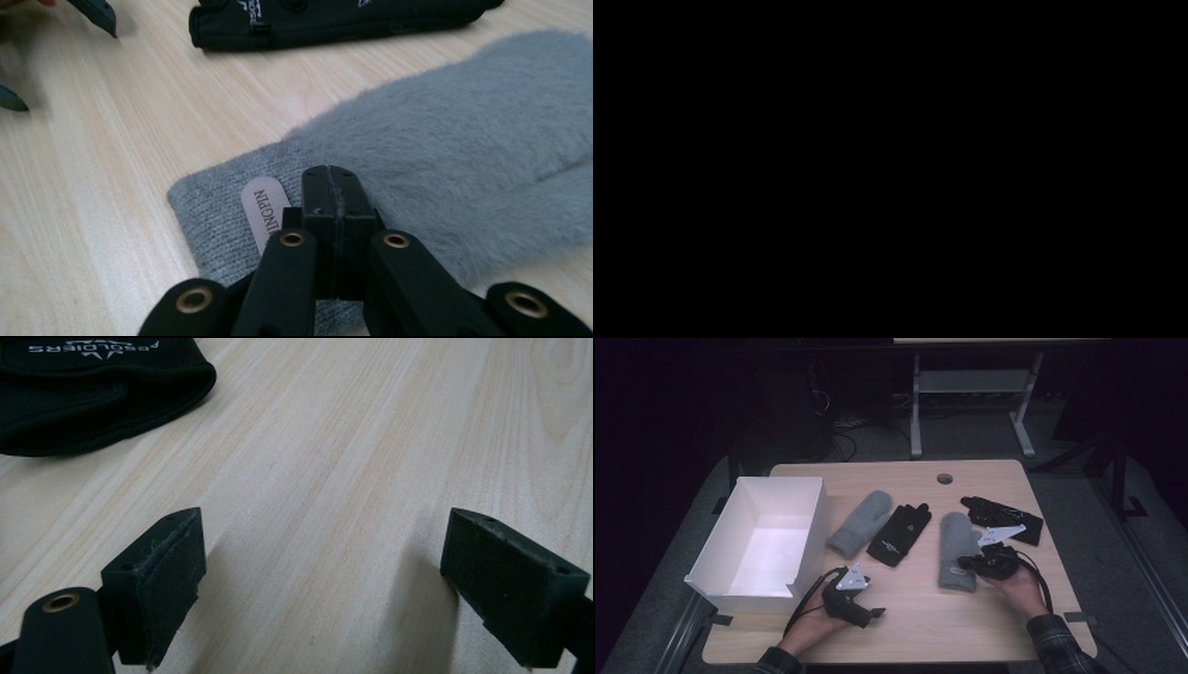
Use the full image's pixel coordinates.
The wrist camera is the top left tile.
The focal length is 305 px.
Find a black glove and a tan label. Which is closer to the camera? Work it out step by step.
Black glove: pixel (329, 21), depth ≈ 19.6 cm
Tan label: pixel (263, 213), depth ≈ 10.5 cm
Compare the depths: 10.5 < 19.6
Closer: tan label
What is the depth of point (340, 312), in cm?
8.8
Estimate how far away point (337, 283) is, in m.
0.078
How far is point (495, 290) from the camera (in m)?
0.057
